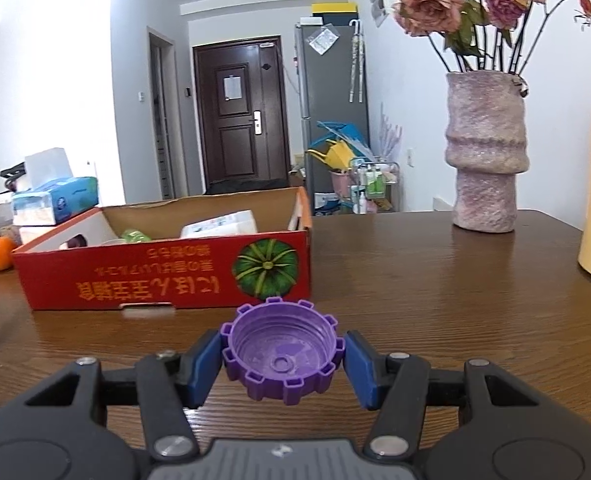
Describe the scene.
A black and blue gripper holds a purple ridged, round object above a brown wooden table. A red cardboard box with some items inside and a textured vase of flowers stand on the table. Behind them are white walls, a dark door and a grey fridge.
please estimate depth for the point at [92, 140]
Roughly 253.1 cm
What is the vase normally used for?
Holding flowers
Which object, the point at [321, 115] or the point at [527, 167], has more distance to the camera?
The point at [321, 115]
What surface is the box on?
The box is on a brown wooden table.
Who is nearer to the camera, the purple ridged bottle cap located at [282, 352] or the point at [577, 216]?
The purple ridged bottle cap located at [282, 352]
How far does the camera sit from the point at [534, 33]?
Roughly 60.1 cm
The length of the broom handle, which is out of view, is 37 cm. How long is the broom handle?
The broom handle is 37 cm long.
